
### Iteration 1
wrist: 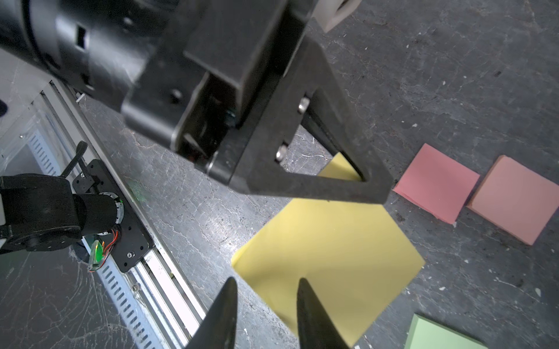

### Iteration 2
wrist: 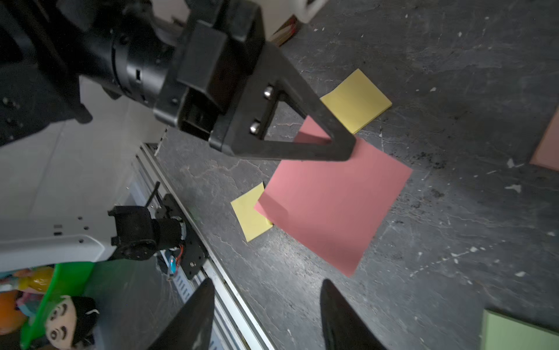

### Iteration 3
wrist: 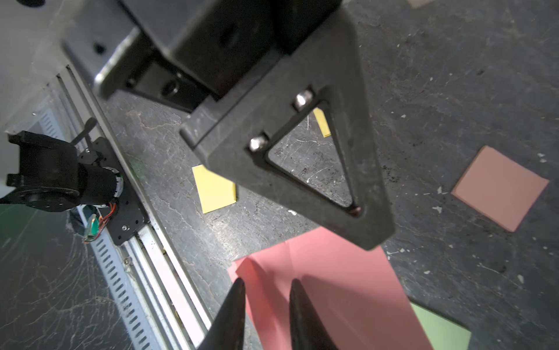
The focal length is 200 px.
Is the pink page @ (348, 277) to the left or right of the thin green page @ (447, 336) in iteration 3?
Left
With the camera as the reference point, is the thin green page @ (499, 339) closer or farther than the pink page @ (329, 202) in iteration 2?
Farther
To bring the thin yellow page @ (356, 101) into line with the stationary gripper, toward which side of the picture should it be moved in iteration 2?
Left
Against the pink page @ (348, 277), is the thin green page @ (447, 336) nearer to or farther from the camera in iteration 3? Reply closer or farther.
Farther
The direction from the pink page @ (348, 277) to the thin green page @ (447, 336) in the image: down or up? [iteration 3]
Down
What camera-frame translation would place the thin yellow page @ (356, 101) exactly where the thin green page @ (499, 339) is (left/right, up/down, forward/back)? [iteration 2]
Right: 9.4 cm / down: 25.5 cm / back: 10.6 cm
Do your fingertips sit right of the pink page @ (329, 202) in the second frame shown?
No
